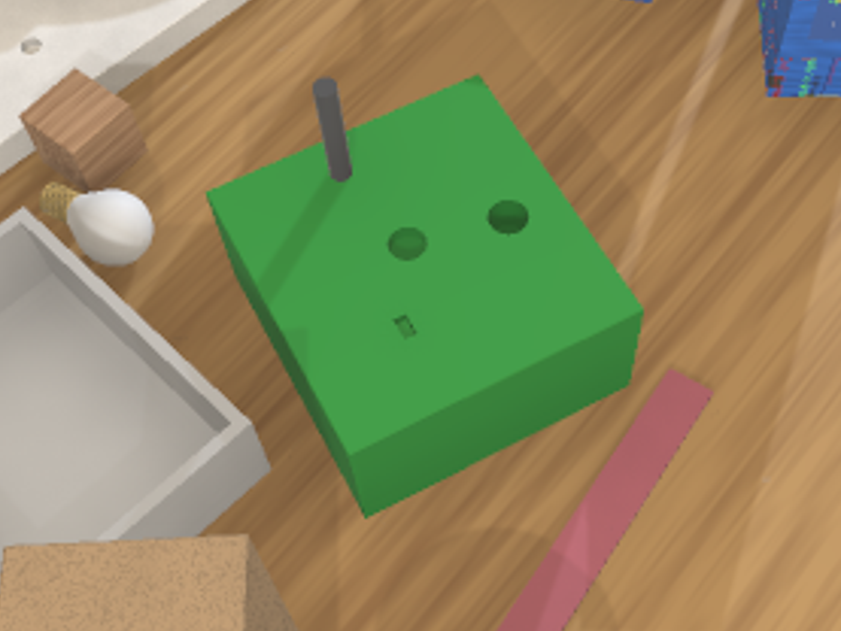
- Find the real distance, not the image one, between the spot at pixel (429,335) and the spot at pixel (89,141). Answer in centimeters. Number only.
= 17.8
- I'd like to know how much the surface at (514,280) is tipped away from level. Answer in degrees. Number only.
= 0
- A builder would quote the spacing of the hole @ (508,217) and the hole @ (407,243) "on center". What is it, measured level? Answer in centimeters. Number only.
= 3.8
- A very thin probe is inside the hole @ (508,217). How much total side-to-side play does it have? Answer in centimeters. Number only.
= 1.5
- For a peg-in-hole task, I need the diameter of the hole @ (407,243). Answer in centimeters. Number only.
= 1.4
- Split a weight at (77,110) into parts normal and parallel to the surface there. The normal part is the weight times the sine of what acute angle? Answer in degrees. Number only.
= 90
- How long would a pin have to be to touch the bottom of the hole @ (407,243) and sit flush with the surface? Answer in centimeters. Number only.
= 0.6
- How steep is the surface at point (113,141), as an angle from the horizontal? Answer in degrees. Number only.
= 89
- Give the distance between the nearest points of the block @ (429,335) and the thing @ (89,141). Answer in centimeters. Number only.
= 7.3
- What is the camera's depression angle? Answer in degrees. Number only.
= 60
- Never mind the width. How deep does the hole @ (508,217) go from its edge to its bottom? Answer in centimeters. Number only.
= 1.6
